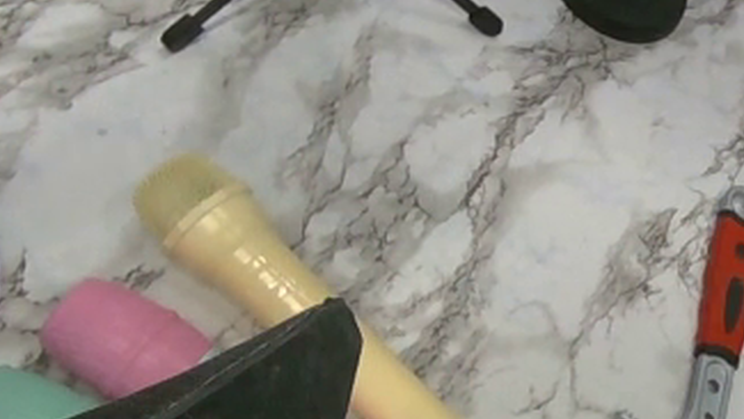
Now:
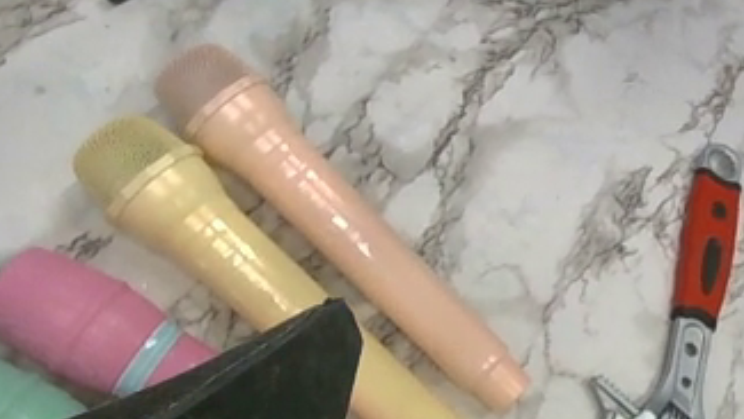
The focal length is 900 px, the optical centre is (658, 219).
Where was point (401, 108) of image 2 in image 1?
[436, 151]
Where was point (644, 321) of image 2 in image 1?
[668, 358]
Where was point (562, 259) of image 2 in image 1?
[588, 297]
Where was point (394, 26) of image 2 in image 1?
[431, 73]
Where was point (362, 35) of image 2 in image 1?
[401, 81]
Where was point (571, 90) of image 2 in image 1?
[599, 134]
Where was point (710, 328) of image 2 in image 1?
[733, 366]
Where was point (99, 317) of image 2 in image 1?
[151, 344]
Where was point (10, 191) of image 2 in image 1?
[71, 225]
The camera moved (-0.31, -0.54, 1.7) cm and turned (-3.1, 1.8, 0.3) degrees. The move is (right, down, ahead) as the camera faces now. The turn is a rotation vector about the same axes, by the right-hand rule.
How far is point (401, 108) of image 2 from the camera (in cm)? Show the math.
Match in image 1: (436, 151)
Lens distortion: small
Corrected for the turn = (436, 151) rotated by (3.1, -1.8, -0.3) degrees = (404, 102)
Shift in y = 102 - 108 = -6 px, too small to triangulate
Estimated depth ≈ 51.7 cm
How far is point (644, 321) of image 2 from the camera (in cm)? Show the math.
Match in image 1: (668, 358)
Lens distortion: small
Corrected for the turn = (668, 358) rotated by (3.1, -1.8, -0.3) degrees = (640, 309)
Shift in y = 309 - 321 = -12 px
Pixels from centre = 309 - 219 = 90 px
Depth = (focal length × move down - pixels from centre × move ahead) / shift = (900 × (-0.54) - 90 × 1.7) / (-12) = (-486 - 153) / (-12) = -639 / (-12) = 53.2 cm
